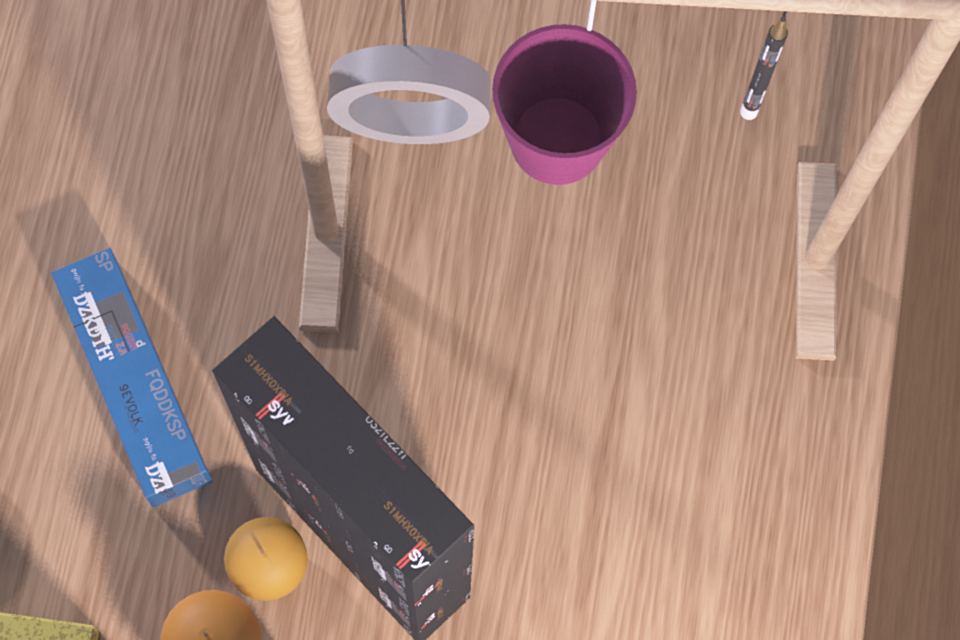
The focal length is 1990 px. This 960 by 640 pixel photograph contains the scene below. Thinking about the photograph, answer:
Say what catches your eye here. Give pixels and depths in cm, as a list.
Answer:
- box [131, 378]: 148.9 cm

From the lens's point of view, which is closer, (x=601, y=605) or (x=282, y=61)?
(x=282, y=61)

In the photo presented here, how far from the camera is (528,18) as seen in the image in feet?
5.317

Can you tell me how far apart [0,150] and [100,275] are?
0.505ft

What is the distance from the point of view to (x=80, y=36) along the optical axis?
161.1 cm

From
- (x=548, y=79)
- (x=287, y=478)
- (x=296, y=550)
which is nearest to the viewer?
(x=548, y=79)

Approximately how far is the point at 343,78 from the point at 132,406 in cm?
37.8

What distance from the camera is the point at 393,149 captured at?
158.7 centimetres

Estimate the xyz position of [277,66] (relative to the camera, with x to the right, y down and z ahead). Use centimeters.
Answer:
(-16.4, -20.5, 160.6)

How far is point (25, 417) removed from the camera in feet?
4.987

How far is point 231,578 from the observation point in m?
1.449

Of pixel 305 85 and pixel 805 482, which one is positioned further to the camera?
pixel 805 482

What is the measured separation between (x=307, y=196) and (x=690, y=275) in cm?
31.3

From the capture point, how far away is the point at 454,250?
1.563m

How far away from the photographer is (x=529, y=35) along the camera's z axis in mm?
1174

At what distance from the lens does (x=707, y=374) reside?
153.7 centimetres

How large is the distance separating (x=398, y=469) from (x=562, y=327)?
14.34 inches

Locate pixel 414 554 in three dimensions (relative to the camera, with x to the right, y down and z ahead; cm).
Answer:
(-3.9, 14.1, 119.6)
